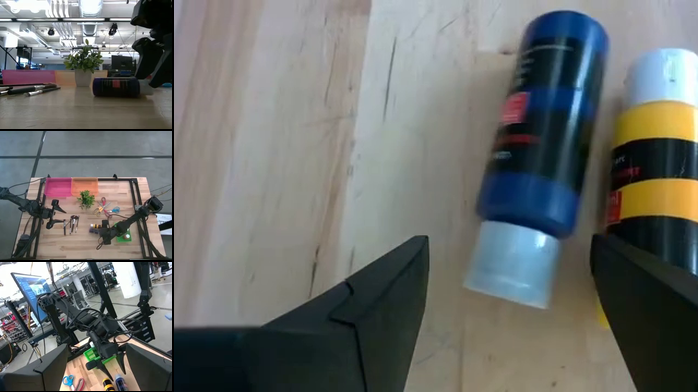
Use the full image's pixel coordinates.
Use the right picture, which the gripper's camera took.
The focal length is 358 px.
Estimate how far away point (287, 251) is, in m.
0.124
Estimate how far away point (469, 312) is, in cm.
12.5
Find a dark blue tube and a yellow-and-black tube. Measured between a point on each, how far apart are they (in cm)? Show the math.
Dark blue tube: pixel (541, 153), depth ~ 10.7 cm
Yellow-and-black tube: pixel (661, 163), depth ~ 11.0 cm
Difference across the image ~ 3.8 cm
Depth difference = 11.0 - 10.7 = 0.3 cm
Total distance = sqrt(difference across the image**2 + depth difference**2) = sqrt(3.8**2 + 0.3**2) = 3.8 cm
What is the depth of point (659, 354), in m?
0.073
